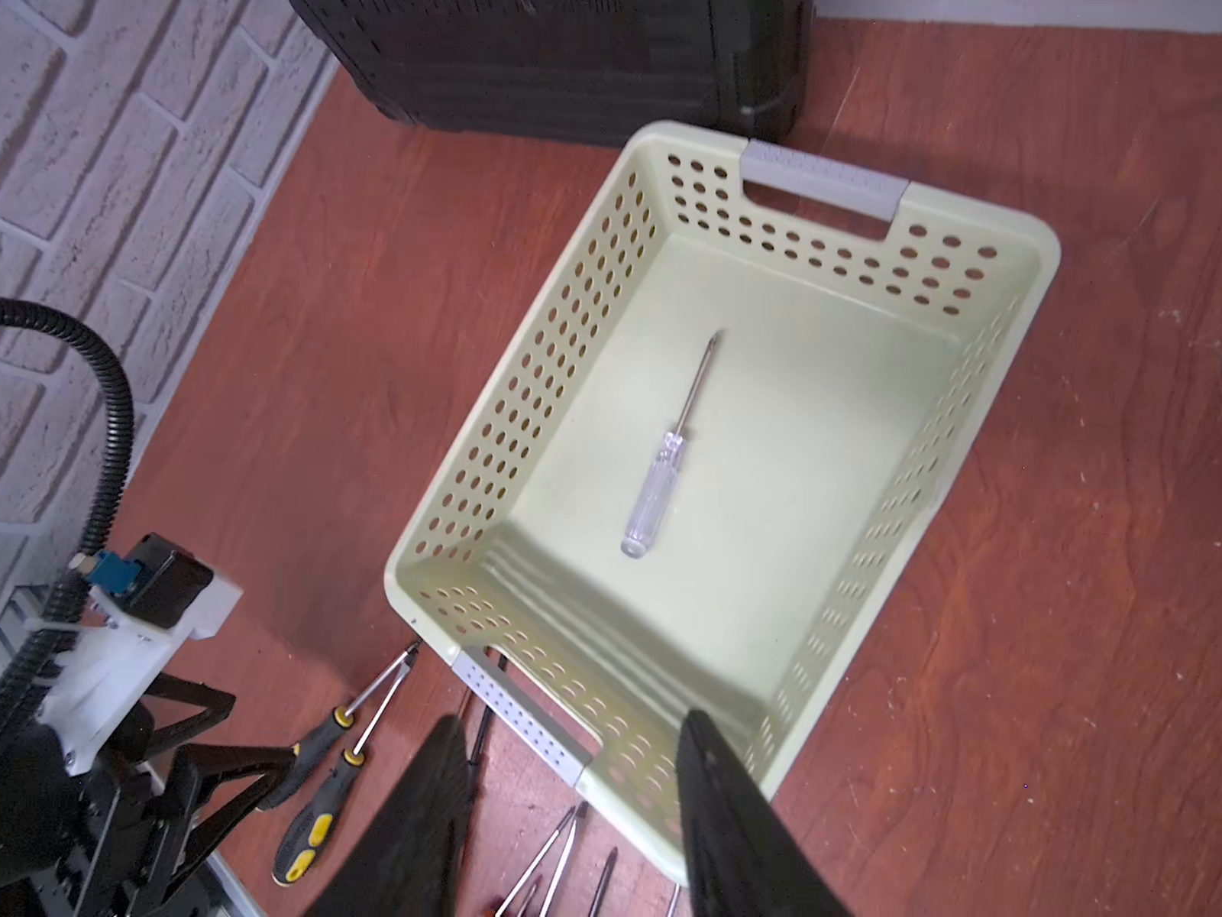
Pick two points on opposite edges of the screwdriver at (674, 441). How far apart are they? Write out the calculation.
Actual size ≈ 14.4 cm
Edges: (632, 557), (714, 334)
Size in the image = √((714 − 632)² + (557 − 334)²) = 238 px
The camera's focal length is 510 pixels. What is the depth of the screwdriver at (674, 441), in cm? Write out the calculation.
Depth = focal length × actual size ÷ size in the image = 510 × 14.4 ÷ 238 = 30.9 cm
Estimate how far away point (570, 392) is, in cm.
35.8
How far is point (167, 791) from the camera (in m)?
0.263
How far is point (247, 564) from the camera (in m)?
0.450
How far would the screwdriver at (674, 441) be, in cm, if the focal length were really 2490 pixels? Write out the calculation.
Depth = focal length × actual size ÷ size in the image = 2490 × 14.4 ÷ 238 = 150.7 cm
